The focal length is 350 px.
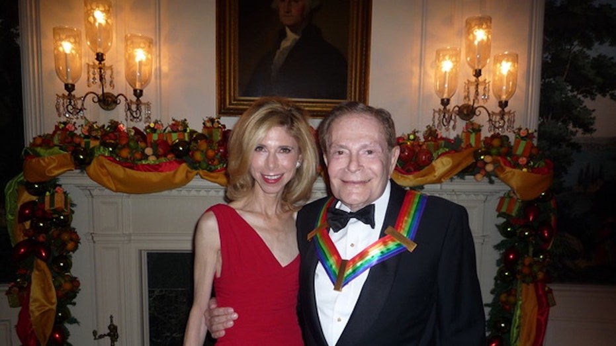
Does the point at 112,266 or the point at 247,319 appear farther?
the point at 112,266

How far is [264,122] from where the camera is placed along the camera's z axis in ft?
5.55

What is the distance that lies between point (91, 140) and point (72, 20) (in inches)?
51.3

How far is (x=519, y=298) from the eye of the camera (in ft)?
10.6

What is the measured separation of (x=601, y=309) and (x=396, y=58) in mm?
3462

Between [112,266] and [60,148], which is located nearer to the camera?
[60,148]

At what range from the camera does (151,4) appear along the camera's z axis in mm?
3350

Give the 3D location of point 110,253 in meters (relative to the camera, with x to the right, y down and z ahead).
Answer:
(-1.95, 0.79, 3.43)

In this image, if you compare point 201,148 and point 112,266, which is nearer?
point 201,148

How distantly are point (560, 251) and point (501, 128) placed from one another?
1.55m

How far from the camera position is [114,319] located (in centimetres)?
354

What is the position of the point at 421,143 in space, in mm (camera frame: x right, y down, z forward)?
(1002, -258, 3080)

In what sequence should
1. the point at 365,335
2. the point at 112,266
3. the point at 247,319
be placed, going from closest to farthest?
1. the point at 365,335
2. the point at 247,319
3. the point at 112,266

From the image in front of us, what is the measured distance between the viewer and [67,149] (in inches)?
115

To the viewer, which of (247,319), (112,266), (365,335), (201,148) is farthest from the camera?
(112,266)

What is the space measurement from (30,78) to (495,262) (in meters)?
4.93

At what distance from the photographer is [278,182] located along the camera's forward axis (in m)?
1.78

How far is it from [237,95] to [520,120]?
2881 mm

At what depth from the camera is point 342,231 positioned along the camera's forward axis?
1.50 m

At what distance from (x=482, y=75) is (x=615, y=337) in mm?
3211

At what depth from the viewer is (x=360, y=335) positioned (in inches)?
49.4

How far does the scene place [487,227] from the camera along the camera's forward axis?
11.5ft

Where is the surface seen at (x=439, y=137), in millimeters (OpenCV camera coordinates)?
(1236, -337, 3281)
